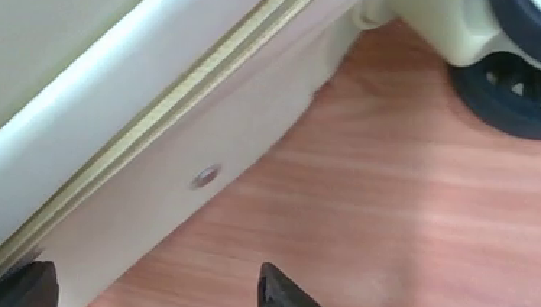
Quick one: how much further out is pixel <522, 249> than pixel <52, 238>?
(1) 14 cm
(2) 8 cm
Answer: 2
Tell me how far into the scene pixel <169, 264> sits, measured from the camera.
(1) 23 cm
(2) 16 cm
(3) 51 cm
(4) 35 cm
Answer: 1
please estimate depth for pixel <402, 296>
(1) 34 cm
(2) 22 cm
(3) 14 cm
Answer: 2
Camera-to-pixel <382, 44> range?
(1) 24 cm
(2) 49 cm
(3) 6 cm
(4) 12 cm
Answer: 1
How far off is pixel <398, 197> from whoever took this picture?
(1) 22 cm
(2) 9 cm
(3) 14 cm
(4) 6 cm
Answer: 1
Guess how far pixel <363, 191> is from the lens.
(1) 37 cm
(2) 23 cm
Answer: 2
